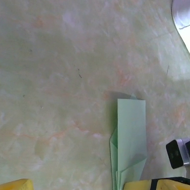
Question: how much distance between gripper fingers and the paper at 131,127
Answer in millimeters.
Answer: around 206 millimeters

